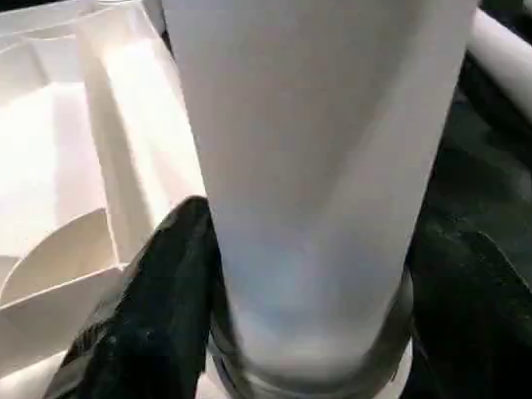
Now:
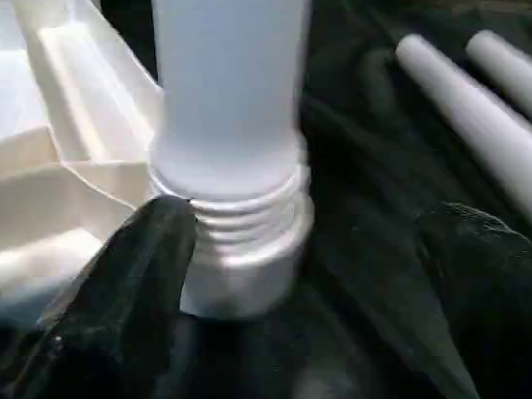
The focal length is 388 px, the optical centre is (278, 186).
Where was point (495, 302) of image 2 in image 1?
on the gripper
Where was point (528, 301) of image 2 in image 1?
on the gripper
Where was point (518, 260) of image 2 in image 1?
on the gripper
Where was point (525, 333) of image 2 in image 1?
on the gripper
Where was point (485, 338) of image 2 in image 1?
on the gripper
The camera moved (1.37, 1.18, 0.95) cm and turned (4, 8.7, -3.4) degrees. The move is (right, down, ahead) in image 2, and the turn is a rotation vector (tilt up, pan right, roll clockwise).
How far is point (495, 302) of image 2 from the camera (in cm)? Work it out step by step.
In image 1: it moves with the camera, so can't triangulate
Depth by eye ≈ 7.5 cm
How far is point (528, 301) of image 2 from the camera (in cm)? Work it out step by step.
In image 1: it moves with the camera, so can't triangulate
Depth by eye ≈ 6.9 cm
